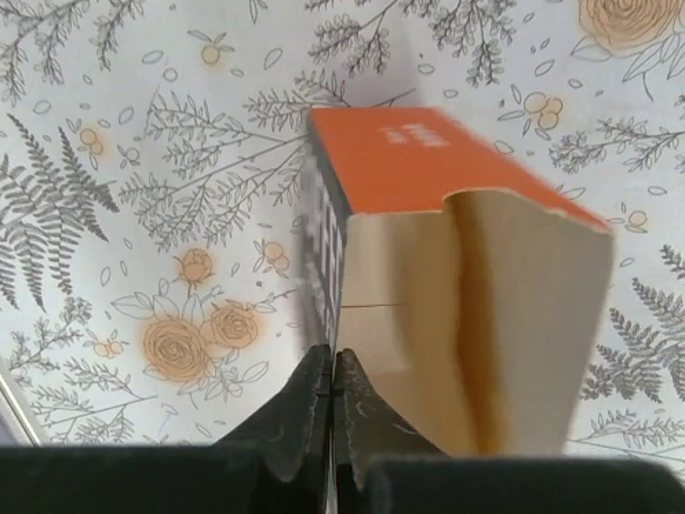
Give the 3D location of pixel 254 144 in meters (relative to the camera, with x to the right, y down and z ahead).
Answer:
(-0.043, -0.054, 0.263)

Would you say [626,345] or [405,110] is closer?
[405,110]

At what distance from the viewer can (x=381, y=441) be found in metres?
0.080

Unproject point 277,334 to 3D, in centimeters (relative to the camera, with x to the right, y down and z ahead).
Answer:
(-3.6, 4.3, 29.6)

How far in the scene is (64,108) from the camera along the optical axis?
0.889 feet

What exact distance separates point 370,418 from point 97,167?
0.242 meters

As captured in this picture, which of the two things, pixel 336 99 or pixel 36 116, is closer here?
pixel 336 99

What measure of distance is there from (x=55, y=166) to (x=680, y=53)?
29.7 centimetres

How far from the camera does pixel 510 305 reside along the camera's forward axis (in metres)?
0.141

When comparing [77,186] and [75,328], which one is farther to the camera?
[75,328]

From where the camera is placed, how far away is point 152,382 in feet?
1.051

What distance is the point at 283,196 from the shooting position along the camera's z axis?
270 millimetres

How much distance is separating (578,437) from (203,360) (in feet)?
0.708

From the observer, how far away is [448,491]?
0.031 meters

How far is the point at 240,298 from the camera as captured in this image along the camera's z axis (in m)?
0.292

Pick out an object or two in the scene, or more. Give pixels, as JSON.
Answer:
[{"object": "filter box", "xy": [447, 172]}]

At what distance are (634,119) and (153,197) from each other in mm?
230

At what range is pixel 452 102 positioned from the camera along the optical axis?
0.800 ft
